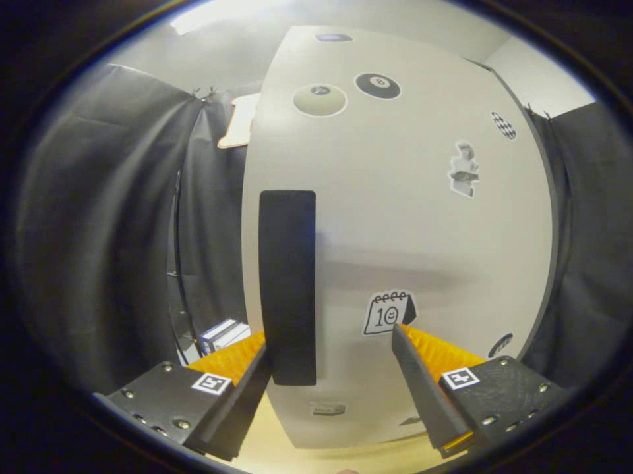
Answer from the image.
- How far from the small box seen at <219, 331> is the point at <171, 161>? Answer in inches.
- 29.8 in
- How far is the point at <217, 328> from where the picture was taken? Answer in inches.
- 19.9 in
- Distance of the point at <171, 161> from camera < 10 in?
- no
